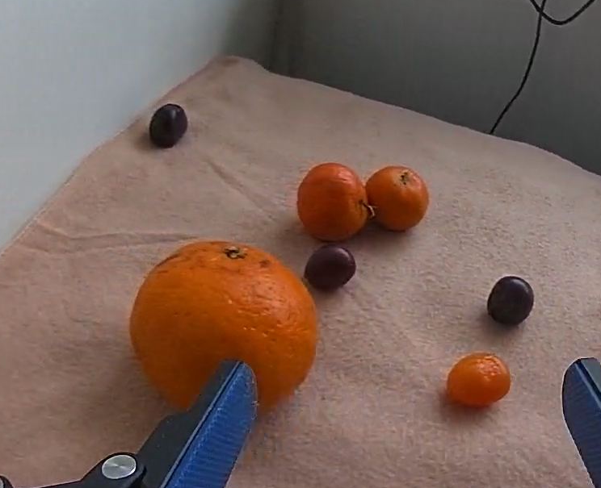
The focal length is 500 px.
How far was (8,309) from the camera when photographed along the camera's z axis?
0.680 ft

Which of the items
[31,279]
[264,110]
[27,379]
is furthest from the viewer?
[264,110]

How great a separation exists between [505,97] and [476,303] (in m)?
0.32

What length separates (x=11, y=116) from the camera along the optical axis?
20.4 centimetres

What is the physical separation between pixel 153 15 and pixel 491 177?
0.26m

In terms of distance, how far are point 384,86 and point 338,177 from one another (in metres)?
0.31

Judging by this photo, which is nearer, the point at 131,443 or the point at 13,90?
the point at 131,443

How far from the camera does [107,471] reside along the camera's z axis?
7.6 cm

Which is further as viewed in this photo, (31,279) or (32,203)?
(32,203)

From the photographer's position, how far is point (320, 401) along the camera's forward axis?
0.20 meters

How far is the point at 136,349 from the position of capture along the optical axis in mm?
173

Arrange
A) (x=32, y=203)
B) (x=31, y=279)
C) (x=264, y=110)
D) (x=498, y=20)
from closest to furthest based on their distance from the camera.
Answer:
(x=31, y=279), (x=32, y=203), (x=264, y=110), (x=498, y=20)

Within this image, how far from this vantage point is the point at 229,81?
1.241 ft

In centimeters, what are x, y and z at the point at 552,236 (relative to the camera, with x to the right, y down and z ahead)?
(15.9, -0.4, 28.8)

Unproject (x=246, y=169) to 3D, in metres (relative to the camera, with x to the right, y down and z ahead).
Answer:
(-0.034, -0.045, 0.305)

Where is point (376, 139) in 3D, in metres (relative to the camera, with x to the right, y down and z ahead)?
(0.052, -0.074, 0.345)

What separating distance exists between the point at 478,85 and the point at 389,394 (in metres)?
0.38

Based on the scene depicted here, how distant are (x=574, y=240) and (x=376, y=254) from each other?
0.14 m

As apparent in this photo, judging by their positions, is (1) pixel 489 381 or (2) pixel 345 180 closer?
(1) pixel 489 381

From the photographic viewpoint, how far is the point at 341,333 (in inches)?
8.86

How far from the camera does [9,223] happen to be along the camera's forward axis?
0.742 ft

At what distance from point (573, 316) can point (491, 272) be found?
0.177 feet

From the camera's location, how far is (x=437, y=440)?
18.7cm
